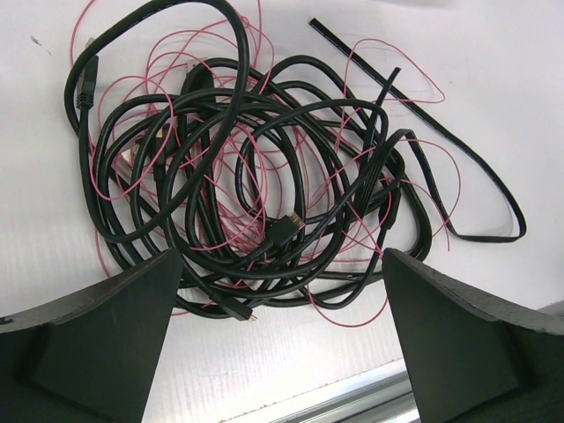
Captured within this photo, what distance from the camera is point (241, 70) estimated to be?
15.4 centimetres

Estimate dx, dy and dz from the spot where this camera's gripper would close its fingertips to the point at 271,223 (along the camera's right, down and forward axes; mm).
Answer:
(-7, -12, 106)

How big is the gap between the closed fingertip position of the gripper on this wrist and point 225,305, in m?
0.081

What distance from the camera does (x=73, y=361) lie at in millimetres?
75

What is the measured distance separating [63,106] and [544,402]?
0.275 metres

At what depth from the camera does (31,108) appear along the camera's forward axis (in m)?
0.219

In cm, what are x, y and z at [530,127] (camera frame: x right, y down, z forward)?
(30.3, -11.0, 42.1)

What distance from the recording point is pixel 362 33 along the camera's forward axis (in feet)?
1.123

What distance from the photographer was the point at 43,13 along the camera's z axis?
23.2 cm

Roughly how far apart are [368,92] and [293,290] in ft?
0.682

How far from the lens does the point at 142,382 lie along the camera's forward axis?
11.0 cm

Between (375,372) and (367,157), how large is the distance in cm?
17.8

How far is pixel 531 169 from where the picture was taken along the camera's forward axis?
40.7cm

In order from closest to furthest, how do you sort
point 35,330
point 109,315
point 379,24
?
1. point 35,330
2. point 109,315
3. point 379,24

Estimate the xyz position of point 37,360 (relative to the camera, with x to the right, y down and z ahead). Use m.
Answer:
(-0.046, 0.027, 0.064)

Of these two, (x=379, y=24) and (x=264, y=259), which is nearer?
(x=264, y=259)

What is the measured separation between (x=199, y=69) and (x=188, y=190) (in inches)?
4.38

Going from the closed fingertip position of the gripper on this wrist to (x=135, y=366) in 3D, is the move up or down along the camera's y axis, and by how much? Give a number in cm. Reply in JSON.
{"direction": "down", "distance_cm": 2.8}

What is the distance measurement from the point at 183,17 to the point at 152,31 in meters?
0.029

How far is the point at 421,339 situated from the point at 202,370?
0.556ft

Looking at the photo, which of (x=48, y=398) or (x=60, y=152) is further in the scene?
(x=60, y=152)

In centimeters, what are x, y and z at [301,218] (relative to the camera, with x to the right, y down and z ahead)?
(1.3, 0.1, 24.8)

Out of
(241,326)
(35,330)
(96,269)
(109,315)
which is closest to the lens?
(35,330)

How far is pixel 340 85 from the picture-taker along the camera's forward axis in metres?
0.283

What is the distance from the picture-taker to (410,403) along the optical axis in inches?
11.34

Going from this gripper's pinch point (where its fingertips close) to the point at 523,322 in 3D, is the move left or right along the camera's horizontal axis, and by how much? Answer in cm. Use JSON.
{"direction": "right", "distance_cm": 5.1}

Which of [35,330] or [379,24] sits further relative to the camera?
[379,24]
